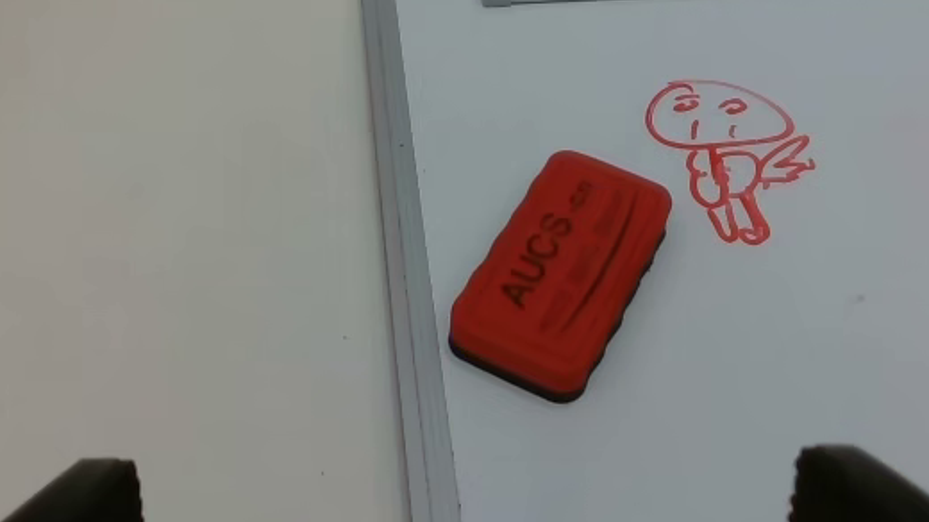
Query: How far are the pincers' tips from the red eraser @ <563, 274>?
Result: around 31.0 centimeters
